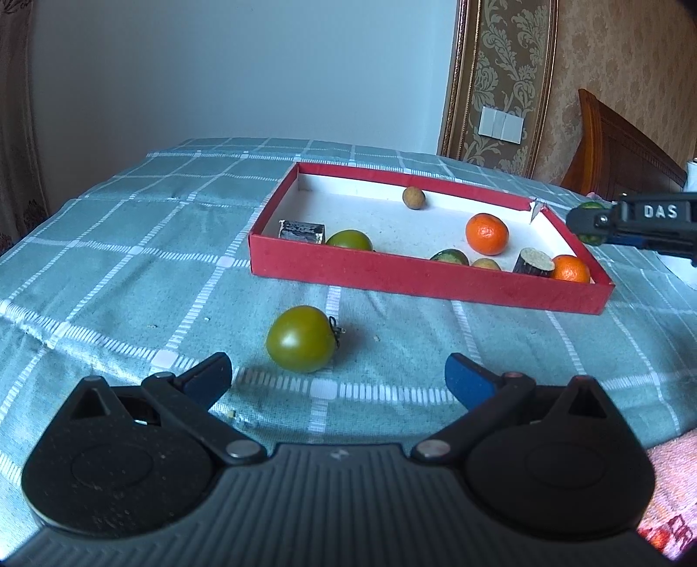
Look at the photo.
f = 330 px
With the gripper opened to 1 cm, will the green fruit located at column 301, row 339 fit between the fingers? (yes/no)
no

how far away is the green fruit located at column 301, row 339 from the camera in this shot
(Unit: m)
0.150 m

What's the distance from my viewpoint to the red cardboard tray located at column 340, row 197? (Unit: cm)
36.0 cm

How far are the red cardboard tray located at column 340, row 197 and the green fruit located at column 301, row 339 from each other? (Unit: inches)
9.5 in

